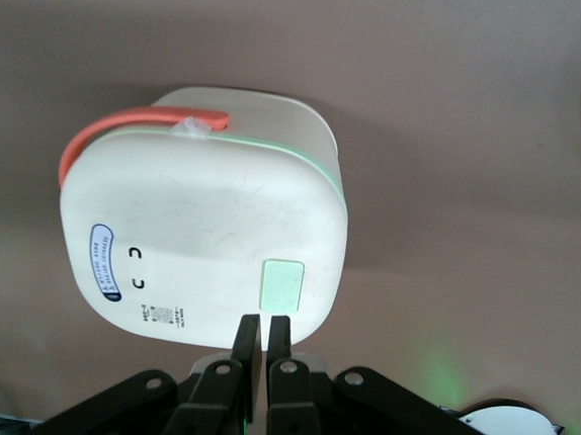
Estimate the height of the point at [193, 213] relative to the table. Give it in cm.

18.3

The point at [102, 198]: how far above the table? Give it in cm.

18.3

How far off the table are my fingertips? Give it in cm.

26.6

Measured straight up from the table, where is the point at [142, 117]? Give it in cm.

14.2

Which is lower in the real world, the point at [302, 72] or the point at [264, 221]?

point at [302, 72]

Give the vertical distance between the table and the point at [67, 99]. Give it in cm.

0.0

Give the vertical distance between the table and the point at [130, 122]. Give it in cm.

13.8

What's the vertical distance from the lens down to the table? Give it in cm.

37.6

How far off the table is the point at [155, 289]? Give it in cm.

18.5

